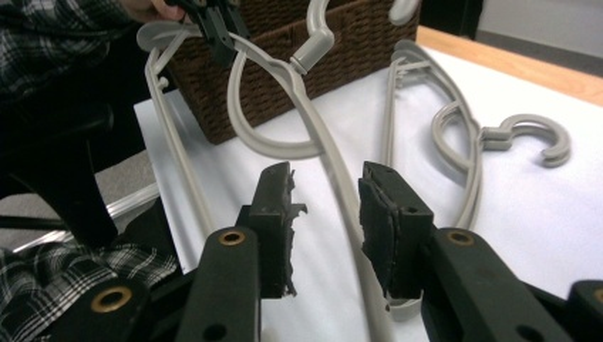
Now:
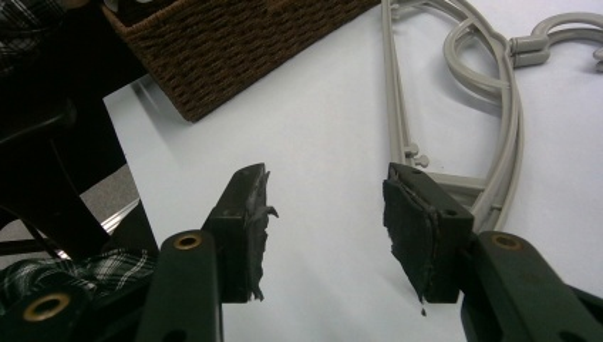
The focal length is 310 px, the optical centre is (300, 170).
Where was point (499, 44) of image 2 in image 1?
[474, 129]
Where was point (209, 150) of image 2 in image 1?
[227, 173]
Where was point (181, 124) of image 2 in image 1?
[204, 144]
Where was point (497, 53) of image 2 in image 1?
[471, 136]
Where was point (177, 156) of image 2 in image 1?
[198, 172]
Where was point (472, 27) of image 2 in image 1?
[458, 109]
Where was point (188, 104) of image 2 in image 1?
[214, 130]
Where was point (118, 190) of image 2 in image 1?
[117, 181]
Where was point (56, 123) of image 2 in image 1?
[97, 126]
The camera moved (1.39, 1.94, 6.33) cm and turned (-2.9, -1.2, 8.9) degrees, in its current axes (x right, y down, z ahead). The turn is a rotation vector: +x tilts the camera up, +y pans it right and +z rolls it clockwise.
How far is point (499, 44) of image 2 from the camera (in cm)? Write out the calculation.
Same point in image 1: (474, 129)
Lens distortion: small
With the camera's turn undone = (474, 129) rotated by (2.9, 1.2, -8.9) degrees = (475, 85)
Parallax in y = 85 - 44 = 41 px
Pixels from centre = 85 - 170 = -85 px
Depth = (focal length * move down - pixels from centre * move ahead) / parallax = (310 * 1.94 - (-85) * 6.33) / 41 = (601.4 - (-538.05)) / 41 = 1139.45 / 41 = 27.8 cm
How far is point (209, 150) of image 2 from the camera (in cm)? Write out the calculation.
Same point in image 1: (227, 173)
Lens distortion: small
With the camera's turn undone = (227, 173) rotated by (2.9, 1.2, -8.9) degrees = (234, 168)
Parallax in x = 234 - 209 = 25 px
Pixels from centre = 234 - 300 = -66 px
Depth = (focal length * move right - pixels from centre * move ahead) / parallax = (310 * 1.39 - (-66) * 6.33) / 25 = (430.9 - (-417.78)) / 25 = 848.68 / 25 = 33.9 cm
